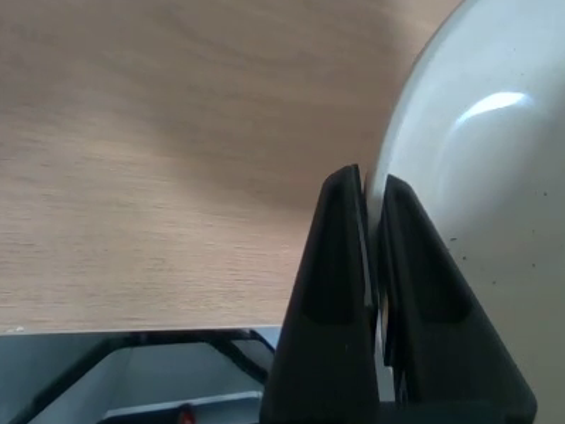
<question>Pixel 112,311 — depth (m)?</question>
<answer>Depth: 0.148 metres.</answer>
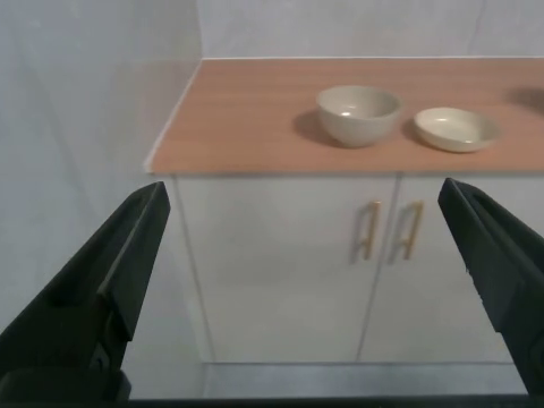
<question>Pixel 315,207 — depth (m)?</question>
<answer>Depth: 0.664 metres.</answer>
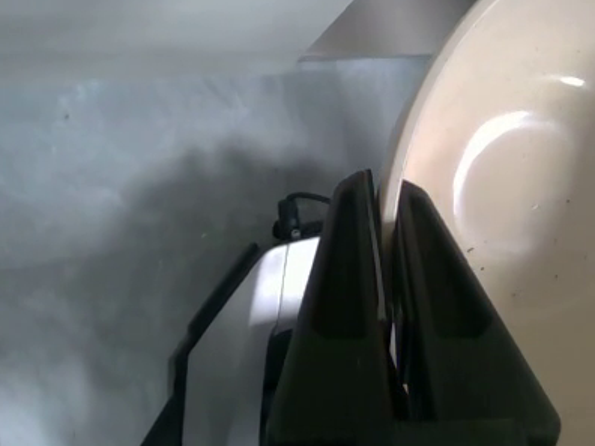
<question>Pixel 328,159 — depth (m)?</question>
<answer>Depth: 0.804 metres.</answer>
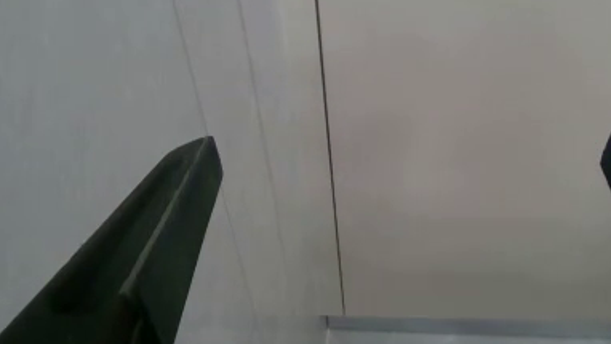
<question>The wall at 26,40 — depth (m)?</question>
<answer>Depth: 0.149 metres.</answer>
